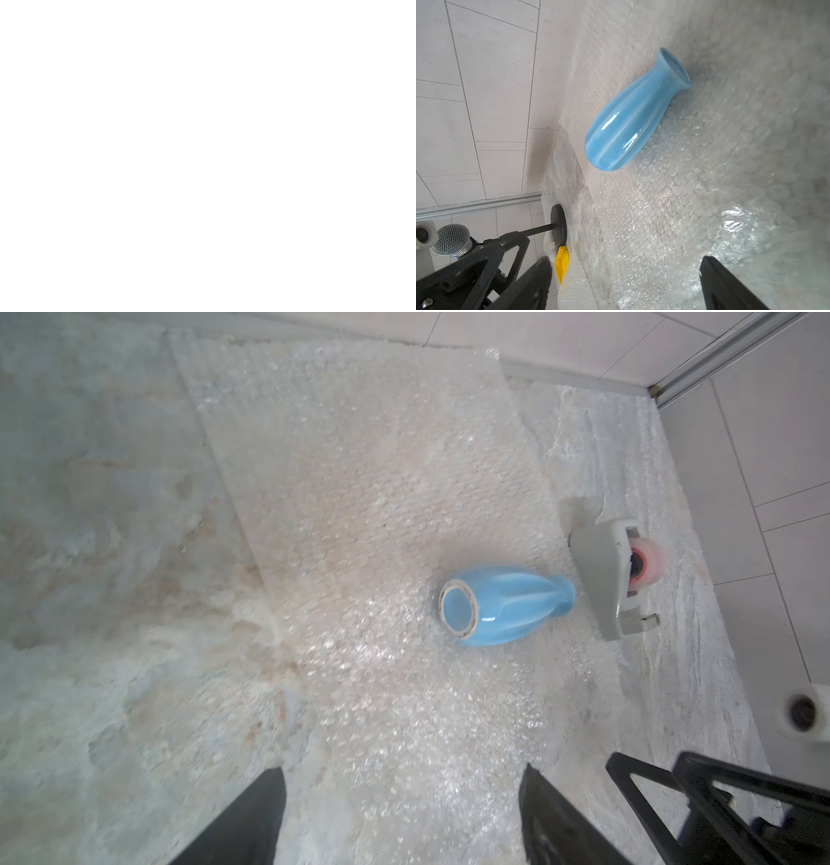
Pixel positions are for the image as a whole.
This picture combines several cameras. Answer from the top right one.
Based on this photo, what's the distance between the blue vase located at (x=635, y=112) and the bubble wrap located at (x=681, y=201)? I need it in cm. Approximately 9.5 cm.
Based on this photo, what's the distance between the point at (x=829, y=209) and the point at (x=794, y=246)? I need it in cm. Approximately 2.9 cm.
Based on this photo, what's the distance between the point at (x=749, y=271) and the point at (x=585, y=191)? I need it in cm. Approximately 30.8 cm.
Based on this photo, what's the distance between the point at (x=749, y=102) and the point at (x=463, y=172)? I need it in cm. Approximately 74.0 cm.
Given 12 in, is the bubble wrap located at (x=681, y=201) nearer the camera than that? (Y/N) Y
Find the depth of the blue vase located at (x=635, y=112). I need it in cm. Approximately 14.9 cm.
